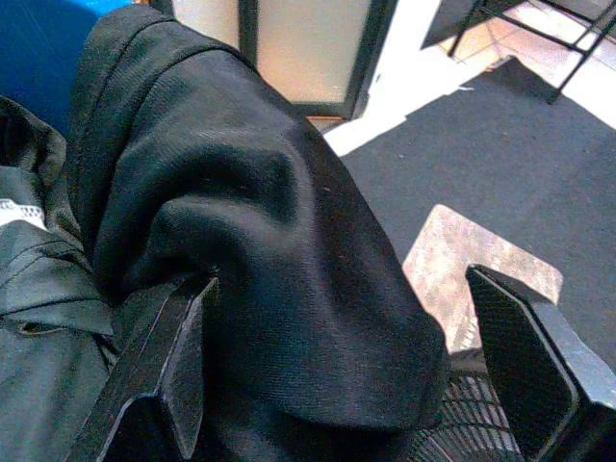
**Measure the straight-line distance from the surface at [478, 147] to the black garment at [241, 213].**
111.3 cm

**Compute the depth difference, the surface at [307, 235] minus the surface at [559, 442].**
3.0 cm

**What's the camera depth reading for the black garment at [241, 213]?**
10.0 cm

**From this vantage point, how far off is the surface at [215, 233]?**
9.6 cm

